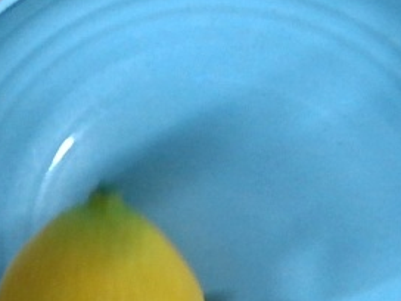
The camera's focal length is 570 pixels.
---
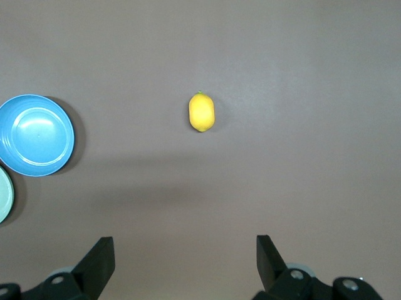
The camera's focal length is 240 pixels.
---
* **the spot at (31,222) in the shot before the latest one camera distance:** 18.1 cm.
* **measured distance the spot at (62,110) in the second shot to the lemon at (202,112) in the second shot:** 33.6 cm.
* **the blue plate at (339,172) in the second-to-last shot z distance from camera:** 17.2 cm.
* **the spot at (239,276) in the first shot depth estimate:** 18.4 cm.
